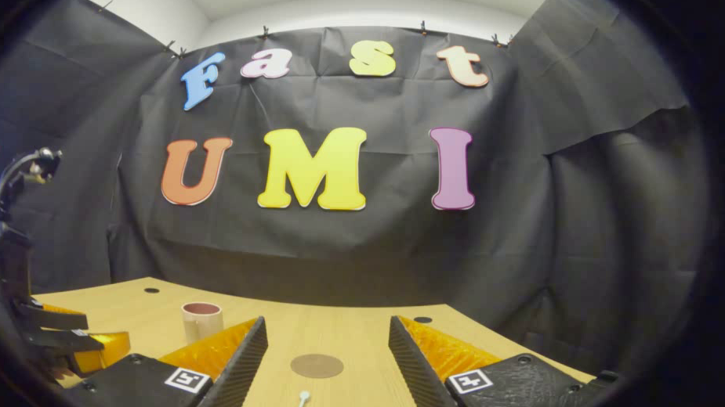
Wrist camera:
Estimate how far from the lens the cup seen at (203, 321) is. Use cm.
approximately 32.9 cm
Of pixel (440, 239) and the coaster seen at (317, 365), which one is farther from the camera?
pixel (440, 239)
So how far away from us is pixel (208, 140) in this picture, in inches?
approximately 32.9 in
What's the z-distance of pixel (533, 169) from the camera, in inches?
approximately 29.7 in
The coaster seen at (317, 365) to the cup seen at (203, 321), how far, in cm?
approximately 22.6 cm
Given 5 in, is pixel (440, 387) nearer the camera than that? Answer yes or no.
yes
